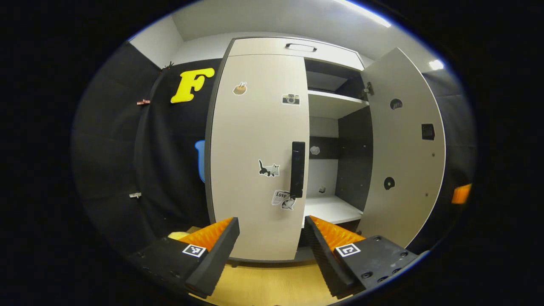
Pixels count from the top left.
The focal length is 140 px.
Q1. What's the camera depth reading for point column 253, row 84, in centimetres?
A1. 32.5

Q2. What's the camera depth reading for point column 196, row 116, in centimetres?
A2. 69.1

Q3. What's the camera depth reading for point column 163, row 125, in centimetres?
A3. 65.4

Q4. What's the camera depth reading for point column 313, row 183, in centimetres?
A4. 63.9

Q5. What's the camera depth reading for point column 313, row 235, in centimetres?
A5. 10.4

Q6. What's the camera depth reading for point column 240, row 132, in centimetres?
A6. 32.6

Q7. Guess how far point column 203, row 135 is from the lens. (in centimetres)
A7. 70.2

